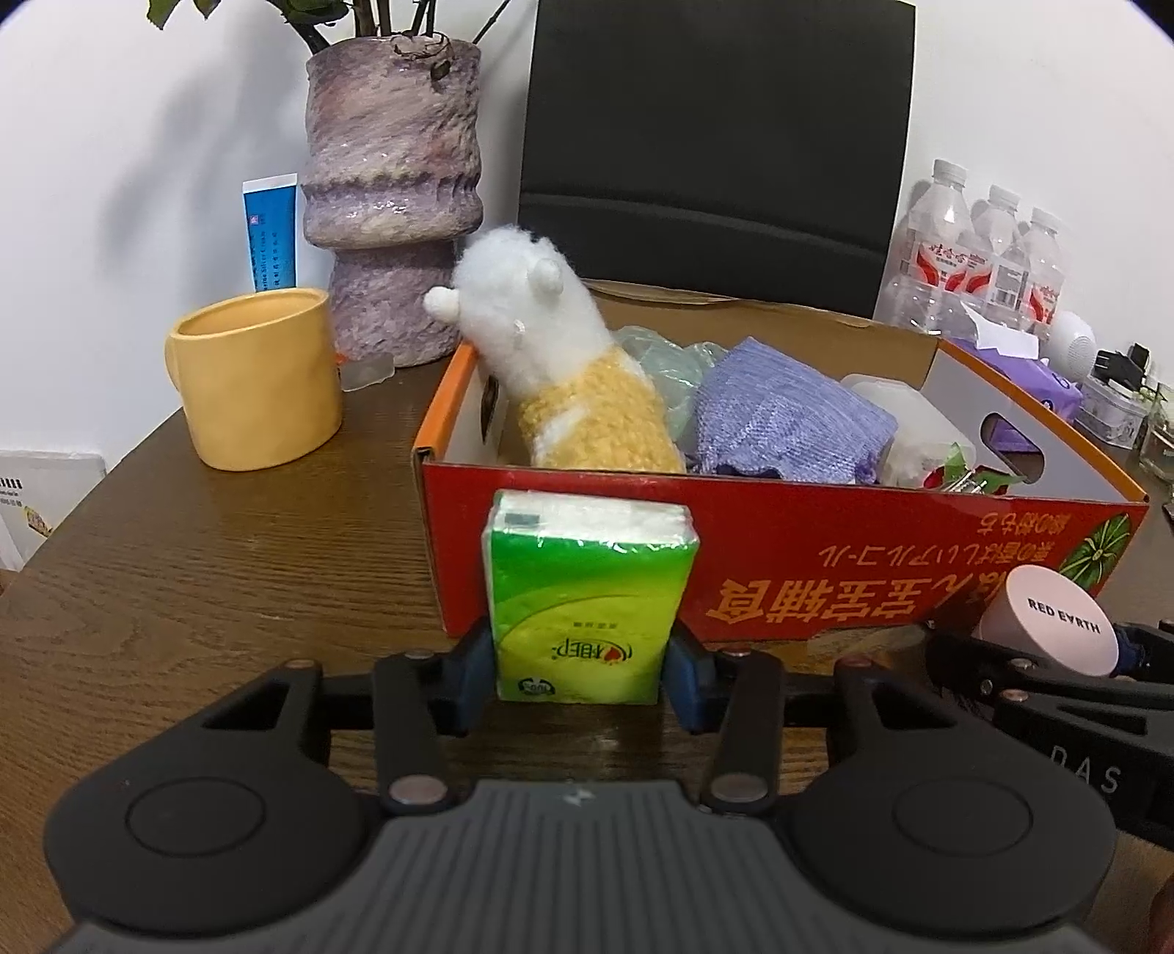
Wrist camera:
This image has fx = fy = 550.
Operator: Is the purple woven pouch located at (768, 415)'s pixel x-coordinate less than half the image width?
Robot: no
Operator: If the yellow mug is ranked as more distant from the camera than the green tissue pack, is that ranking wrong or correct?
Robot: correct
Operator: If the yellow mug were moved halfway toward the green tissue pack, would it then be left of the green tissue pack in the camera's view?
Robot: yes
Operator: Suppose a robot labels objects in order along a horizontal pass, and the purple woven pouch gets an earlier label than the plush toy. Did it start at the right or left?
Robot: right
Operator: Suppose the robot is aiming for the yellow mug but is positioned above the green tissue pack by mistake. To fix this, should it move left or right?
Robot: left
